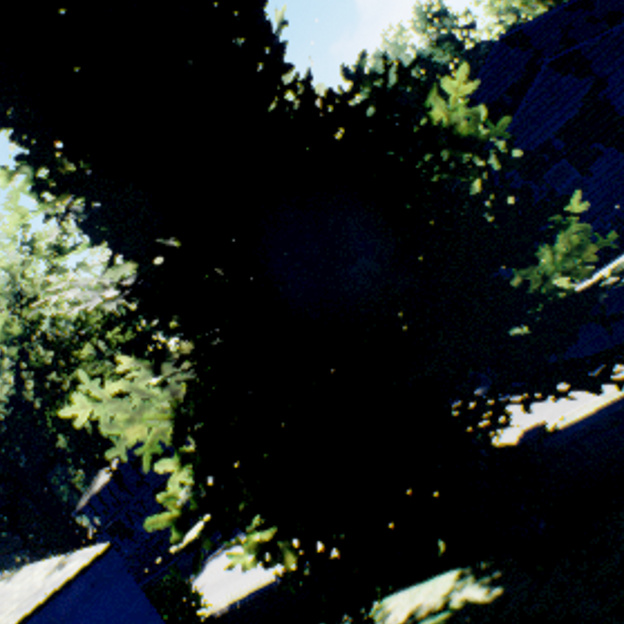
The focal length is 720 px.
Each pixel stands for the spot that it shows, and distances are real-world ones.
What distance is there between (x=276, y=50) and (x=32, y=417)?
17.0 m

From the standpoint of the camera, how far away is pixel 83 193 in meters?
8.20

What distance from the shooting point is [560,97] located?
2781 cm

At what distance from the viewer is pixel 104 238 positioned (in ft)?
30.6

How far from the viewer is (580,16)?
35965 mm

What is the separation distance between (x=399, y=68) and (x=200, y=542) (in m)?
6.17

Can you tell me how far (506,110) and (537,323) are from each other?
31.5 m

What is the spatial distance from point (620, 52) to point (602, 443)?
21.6 meters

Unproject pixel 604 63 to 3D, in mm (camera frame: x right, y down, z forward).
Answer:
(10435, -9251, 27168)

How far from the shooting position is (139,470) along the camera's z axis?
7020 centimetres

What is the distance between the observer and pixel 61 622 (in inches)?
409

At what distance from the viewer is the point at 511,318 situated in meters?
8.53

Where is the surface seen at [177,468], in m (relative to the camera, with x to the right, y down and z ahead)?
(-1.51, 1.64, 7.81)

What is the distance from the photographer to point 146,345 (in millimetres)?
54172

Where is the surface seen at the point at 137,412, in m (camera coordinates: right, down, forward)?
(-2.44, 1.32, 9.70)

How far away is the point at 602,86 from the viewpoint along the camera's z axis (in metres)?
27.3
